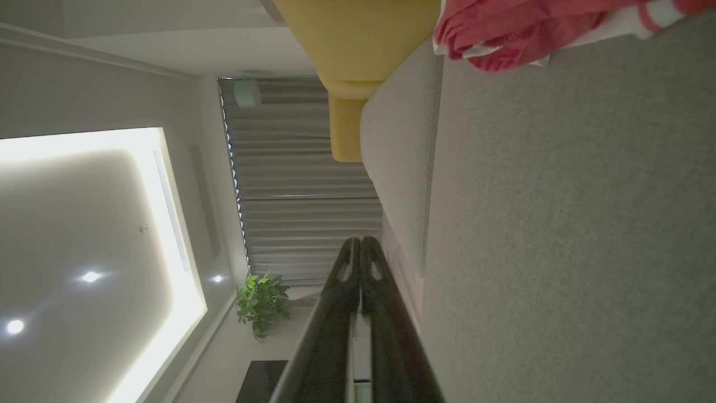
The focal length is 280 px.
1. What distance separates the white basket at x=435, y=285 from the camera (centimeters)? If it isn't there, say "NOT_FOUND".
NOT_FOUND
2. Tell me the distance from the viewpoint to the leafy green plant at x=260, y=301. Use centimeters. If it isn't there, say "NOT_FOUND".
About 331 cm from the camera.
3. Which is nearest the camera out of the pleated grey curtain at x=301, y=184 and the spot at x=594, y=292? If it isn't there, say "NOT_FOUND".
The closer one is the spot at x=594, y=292.
